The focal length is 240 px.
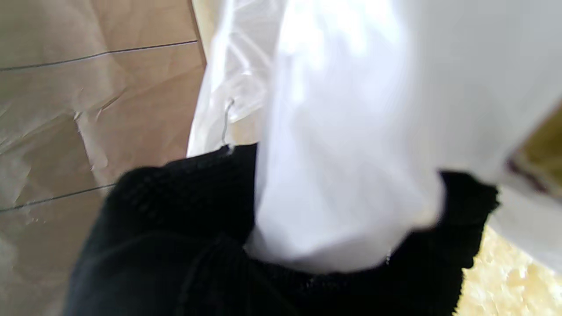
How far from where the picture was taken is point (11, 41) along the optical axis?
39.4cm

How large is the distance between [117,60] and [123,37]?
4.4cm

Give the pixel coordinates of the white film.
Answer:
(342,132)

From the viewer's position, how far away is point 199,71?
0.462 metres

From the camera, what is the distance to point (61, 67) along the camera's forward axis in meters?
0.413

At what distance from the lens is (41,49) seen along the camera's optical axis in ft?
1.333

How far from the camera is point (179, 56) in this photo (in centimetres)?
45.4

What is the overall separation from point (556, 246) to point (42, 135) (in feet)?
2.287

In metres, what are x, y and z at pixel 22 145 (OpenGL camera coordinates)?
(-0.428, 0.028, -0.393)

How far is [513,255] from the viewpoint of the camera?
260 mm

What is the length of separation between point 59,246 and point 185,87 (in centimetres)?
35.4

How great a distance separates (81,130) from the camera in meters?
0.415

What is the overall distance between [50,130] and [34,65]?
115 millimetres

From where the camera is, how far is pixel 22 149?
0.393 m

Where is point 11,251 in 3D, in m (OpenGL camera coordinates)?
(-0.440, -0.147, -0.385)
